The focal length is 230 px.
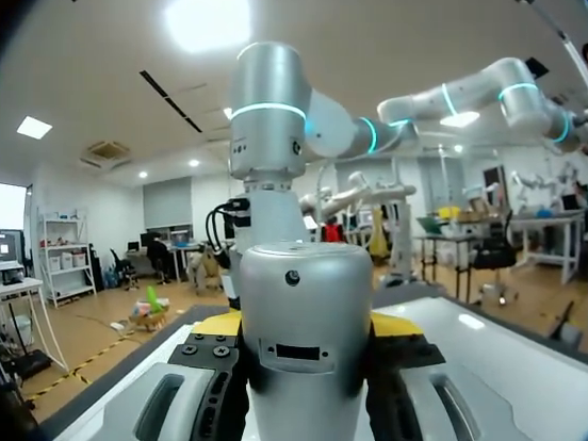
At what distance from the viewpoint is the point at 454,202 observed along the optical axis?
155.64 inches

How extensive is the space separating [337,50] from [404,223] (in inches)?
73.48

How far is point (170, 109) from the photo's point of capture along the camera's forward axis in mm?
2390

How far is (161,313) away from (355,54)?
343.1 centimetres

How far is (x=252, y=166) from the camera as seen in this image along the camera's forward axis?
9.40 inches

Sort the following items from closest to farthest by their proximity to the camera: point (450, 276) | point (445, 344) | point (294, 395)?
point (294, 395), point (445, 344), point (450, 276)

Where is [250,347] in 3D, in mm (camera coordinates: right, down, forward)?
(-17, 48, 75)

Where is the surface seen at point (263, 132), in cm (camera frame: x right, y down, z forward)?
(-3.4, -9.6, 23.3)

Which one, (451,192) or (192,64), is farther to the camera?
(451,192)

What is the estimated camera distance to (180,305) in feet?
8.988

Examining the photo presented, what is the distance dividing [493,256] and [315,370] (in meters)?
2.370

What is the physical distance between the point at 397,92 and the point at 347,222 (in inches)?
104.86

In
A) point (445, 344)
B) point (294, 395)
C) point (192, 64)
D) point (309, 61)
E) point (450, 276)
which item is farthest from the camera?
point (450, 276)

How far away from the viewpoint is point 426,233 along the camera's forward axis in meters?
2.069

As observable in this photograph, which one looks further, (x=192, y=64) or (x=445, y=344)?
(x=192, y=64)

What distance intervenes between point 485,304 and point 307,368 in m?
2.400

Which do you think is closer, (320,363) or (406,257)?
(320,363)

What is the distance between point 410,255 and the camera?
1.958 meters

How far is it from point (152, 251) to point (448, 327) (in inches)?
197.36

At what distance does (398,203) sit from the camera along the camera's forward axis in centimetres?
195.9

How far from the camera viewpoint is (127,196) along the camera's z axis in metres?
4.453

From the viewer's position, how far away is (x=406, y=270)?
1944 millimetres

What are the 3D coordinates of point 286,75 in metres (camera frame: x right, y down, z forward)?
(-0.013, -0.177, 0.235)
